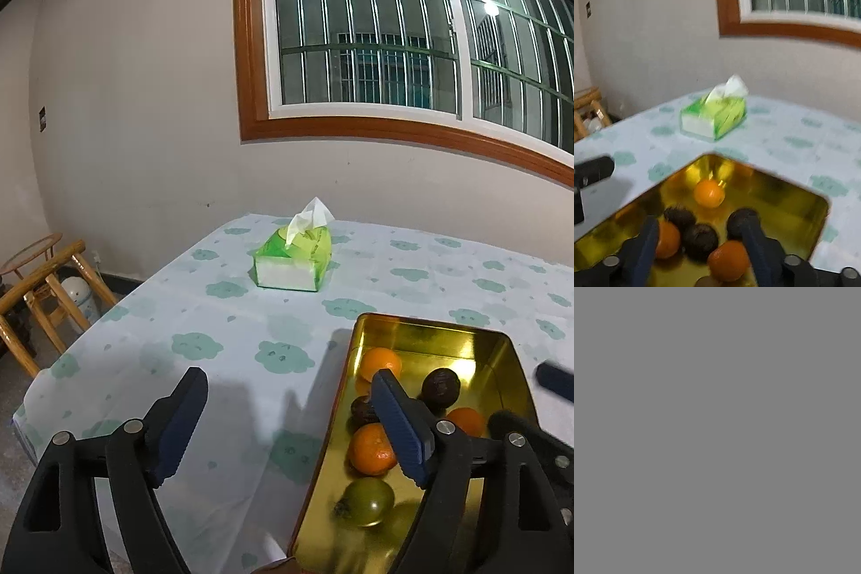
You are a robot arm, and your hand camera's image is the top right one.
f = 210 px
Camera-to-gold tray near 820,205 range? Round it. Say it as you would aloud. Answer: Twenty centimetres.
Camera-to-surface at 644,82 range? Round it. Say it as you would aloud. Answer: One hundred forty-nine centimetres.
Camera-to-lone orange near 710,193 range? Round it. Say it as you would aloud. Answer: Twenty-four centimetres.
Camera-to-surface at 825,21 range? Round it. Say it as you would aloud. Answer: Sixty-six centimetres.
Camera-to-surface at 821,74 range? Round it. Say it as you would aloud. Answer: Seventy centimetres.
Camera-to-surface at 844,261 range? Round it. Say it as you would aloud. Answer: Seventeen centimetres.
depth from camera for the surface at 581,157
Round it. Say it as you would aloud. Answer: Thirty-eight centimetres.
